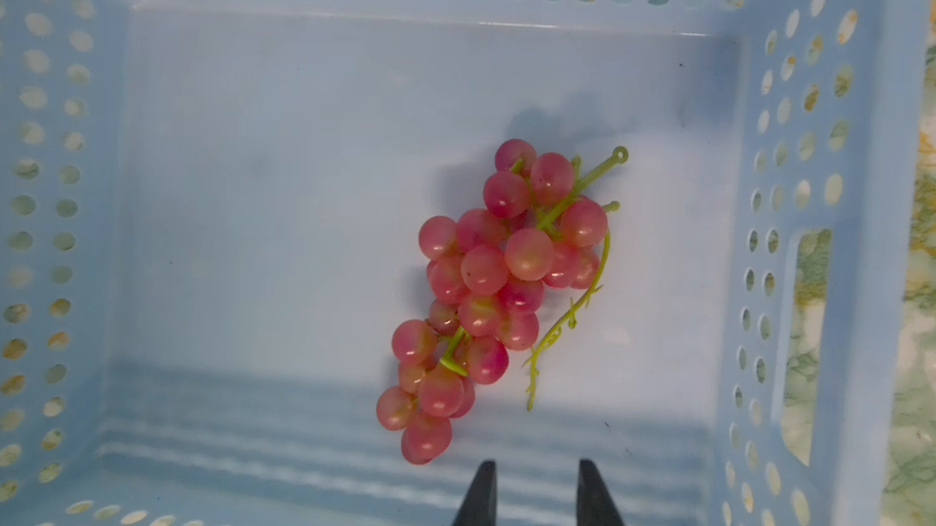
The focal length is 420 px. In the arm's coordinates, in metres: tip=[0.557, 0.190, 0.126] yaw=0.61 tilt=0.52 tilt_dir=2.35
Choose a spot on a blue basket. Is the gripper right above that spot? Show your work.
Blue basket: pixel (221, 76)
Where the gripper would land: (526, 484)
Offset right in the picture ≈ -0.167 m
Offset up in the picture ≈ 0.134 m
Picture right, in the arm's axes = (cos(yaw), sin(yaw)) = (cos(0.61), sin(0.61)) = (0.820, 0.573)
Picture up, in the arm's axes = (-sin(yaw), cos(yaw)) = (-0.573, 0.820)
Move = offset right · picture right + offset up · picture up = -0.167 · (0.820, 0.573) + 0.134 · (-0.573, 0.820) = (-0.214, 0.014) m
Target = tip + move = (0.557, 0.190) + (-0.214, 0.014) = (0.343, 0.204) m
Length of the move = √((-0.214)² + 0.014²) = 0.214 m
Lined up (within 0.02 m)? 0.214 ≥ 0.02, so no
